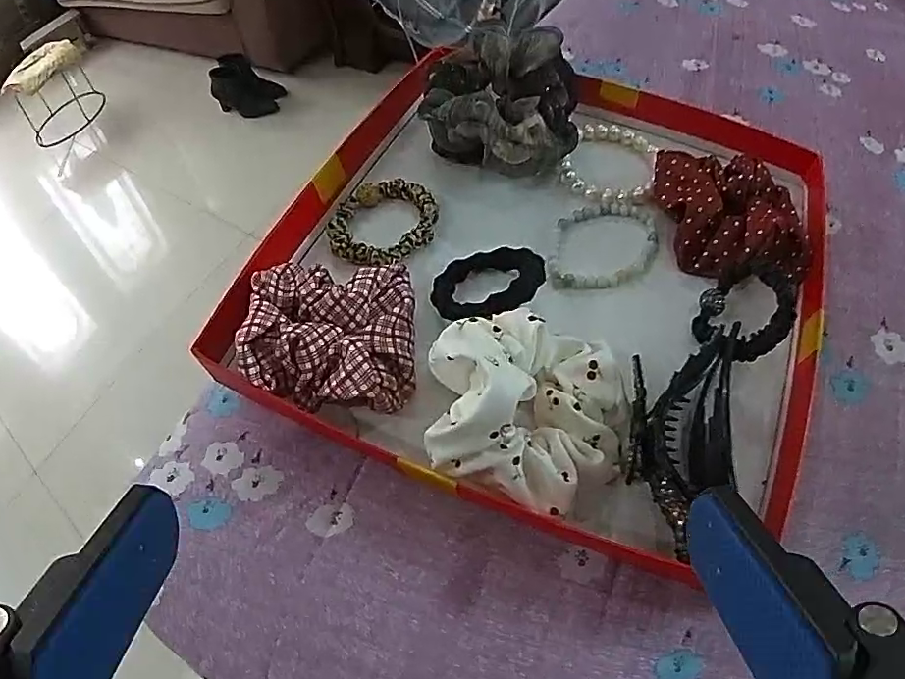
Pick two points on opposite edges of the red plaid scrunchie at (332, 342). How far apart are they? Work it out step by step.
True size: about 7.8 cm
Edge pixels: (236, 335), (414, 335)
Size in pixels = 414 - 236 = 178 px
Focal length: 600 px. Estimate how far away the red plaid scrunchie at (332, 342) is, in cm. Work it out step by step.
Distance from the camera = focal length * true size / size in pixels = 600 * 7.8 / 178 = 26.3 cm
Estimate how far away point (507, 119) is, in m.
0.316
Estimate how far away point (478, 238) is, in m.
0.315
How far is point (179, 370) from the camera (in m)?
1.272
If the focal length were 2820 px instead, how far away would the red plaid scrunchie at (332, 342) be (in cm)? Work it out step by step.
Distance from the camera = focal length * true size / size in pixels = 2820 * 7.8 / 178 = 123.6 cm
